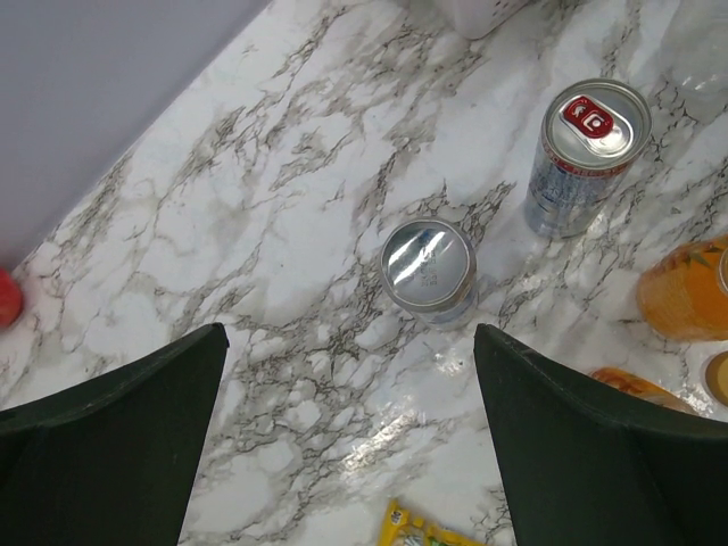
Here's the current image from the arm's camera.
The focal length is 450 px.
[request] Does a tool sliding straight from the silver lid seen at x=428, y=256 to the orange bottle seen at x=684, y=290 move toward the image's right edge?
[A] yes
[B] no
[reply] [A] yes
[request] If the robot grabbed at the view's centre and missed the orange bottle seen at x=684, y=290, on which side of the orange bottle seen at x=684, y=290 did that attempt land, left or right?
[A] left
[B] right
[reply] [A] left
